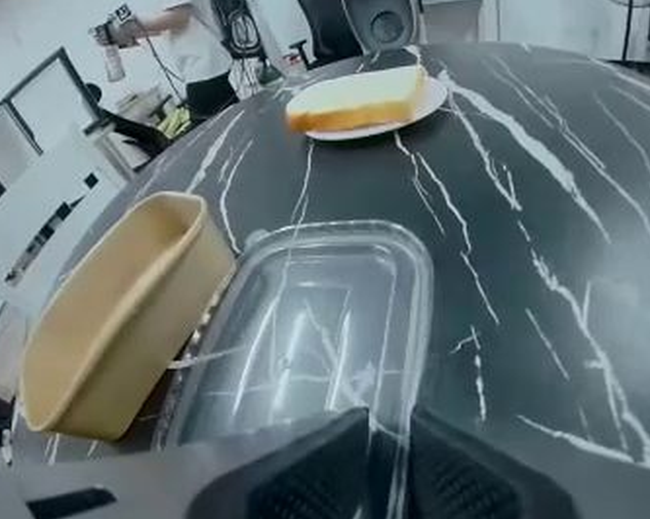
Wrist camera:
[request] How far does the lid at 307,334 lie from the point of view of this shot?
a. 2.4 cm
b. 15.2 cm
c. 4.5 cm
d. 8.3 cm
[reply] b
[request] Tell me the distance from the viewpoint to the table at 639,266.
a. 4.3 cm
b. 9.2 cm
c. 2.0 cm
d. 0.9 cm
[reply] b
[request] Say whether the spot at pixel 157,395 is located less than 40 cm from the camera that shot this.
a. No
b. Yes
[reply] b
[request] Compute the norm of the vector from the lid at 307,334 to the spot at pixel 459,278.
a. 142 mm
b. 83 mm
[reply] b
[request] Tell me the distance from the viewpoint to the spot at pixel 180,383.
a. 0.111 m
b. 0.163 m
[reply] b
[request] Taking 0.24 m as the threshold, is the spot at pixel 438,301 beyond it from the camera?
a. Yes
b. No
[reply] b
